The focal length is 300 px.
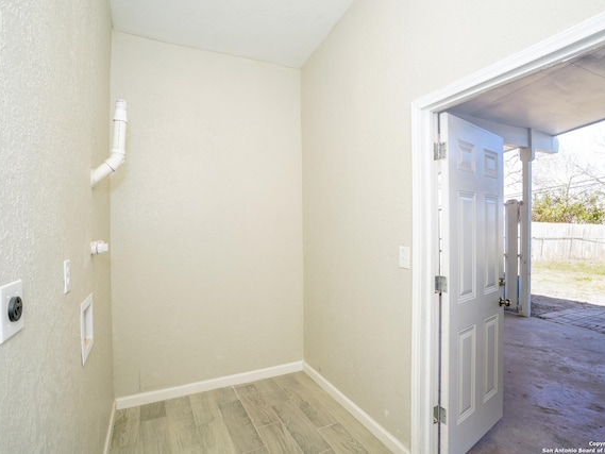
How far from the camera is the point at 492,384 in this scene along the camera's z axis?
2.07 metres

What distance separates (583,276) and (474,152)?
6.83 m

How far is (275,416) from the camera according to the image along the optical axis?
219 cm

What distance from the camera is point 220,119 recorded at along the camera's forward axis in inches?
102

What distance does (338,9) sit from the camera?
2.18 metres

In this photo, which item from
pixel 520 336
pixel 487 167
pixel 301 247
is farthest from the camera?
pixel 520 336

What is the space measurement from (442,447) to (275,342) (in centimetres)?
155

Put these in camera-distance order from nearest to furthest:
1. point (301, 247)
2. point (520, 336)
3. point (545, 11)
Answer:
point (545, 11), point (301, 247), point (520, 336)

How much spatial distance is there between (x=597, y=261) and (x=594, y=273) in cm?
34

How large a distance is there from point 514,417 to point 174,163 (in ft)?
10.8

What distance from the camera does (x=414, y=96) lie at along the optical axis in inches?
66.2

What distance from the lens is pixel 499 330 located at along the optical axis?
2148 mm

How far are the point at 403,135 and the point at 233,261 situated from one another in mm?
1738

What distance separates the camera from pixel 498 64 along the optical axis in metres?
1.26

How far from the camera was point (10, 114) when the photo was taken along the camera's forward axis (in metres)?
0.64

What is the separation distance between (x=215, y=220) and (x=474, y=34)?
2138 millimetres

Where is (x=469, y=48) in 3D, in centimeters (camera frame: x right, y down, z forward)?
(76, -81, 137)

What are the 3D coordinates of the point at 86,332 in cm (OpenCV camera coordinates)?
(-105, 51, 141)

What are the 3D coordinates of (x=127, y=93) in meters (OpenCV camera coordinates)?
(-1.38, -1.05, 2.28)

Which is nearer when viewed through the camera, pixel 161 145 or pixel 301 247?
pixel 161 145

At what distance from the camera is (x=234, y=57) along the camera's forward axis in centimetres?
266

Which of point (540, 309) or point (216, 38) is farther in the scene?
point (540, 309)

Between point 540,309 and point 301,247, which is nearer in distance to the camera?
point 301,247
